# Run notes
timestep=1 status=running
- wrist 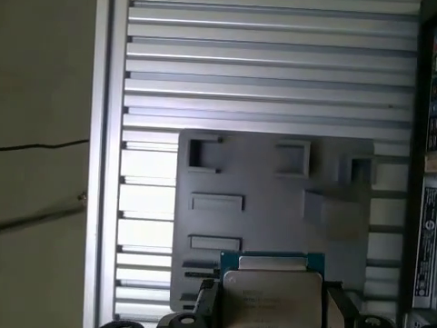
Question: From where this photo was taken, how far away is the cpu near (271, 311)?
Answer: 0.150 metres

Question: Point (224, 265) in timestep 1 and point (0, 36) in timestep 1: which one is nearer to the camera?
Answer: point (224, 265) in timestep 1

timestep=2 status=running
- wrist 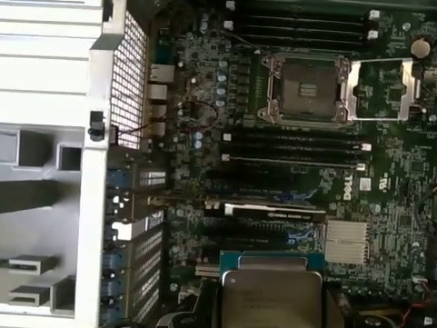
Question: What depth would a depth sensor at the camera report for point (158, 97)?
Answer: 0.365 metres

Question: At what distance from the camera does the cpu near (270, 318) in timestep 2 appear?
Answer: 0.150 metres

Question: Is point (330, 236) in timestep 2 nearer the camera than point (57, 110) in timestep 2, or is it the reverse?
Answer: point (330, 236) in timestep 2

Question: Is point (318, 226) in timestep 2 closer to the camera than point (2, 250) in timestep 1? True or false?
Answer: true

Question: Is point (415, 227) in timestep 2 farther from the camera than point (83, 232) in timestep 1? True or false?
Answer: false

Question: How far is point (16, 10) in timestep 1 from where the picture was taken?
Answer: 1.318 metres

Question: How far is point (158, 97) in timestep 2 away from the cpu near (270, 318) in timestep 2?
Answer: 0.265 metres

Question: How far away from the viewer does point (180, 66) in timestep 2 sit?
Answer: 0.381 metres

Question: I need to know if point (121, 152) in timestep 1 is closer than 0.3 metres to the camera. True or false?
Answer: false

